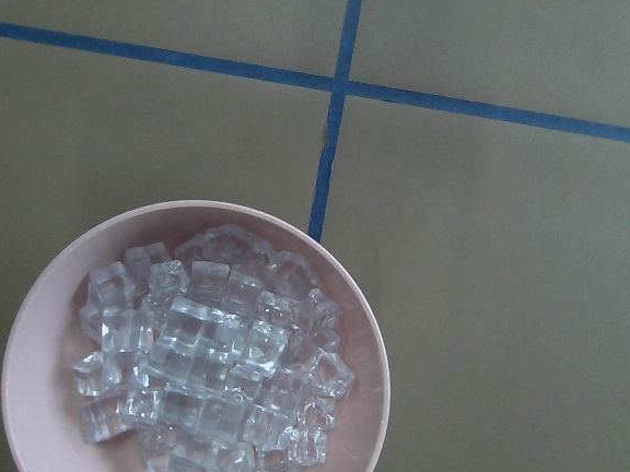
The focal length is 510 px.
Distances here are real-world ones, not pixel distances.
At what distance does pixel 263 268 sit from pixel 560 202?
0.217 metres

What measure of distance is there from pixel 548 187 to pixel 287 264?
19.7 cm

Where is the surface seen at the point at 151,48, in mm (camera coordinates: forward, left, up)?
(353, 115, 132)

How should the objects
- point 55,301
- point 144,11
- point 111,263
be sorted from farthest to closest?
1. point 144,11
2. point 111,263
3. point 55,301

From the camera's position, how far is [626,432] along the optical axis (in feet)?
1.200

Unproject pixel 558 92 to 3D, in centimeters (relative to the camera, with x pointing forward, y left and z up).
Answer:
(35.9, -17.2, 10.2)

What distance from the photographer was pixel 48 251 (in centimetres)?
35.5

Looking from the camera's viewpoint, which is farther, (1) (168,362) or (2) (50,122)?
(2) (50,122)

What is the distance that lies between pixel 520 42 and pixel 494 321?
0.654 feet

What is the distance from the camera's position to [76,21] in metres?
0.352

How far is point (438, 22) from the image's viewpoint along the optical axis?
35.6cm

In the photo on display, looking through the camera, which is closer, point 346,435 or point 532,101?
point 346,435

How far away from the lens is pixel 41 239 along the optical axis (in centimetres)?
35.5

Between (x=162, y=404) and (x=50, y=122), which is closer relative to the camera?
(x=162, y=404)

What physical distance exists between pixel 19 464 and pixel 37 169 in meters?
0.195

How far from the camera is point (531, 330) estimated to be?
1.190ft

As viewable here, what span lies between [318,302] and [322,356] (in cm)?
3.4

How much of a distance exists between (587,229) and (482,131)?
0.337 ft

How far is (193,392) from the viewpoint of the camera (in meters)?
0.301

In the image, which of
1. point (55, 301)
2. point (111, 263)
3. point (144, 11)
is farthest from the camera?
point (144, 11)

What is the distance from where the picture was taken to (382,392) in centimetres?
27.5

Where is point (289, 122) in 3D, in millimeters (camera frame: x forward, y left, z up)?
(356, 18, 80)

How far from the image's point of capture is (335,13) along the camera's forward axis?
35.4 centimetres
